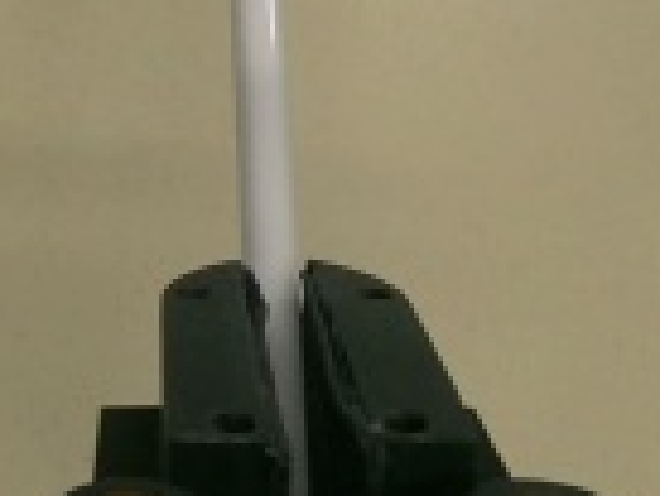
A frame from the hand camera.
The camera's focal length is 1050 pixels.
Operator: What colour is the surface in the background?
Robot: The background surface is beige.
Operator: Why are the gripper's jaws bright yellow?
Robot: They aren't yellow; they're dark, nearly black.
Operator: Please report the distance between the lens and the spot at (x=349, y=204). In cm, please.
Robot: 19.8 cm
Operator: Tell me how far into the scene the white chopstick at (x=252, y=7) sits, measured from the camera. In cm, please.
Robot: 13.2 cm
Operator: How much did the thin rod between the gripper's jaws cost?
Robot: I can't tell its price from the photo.
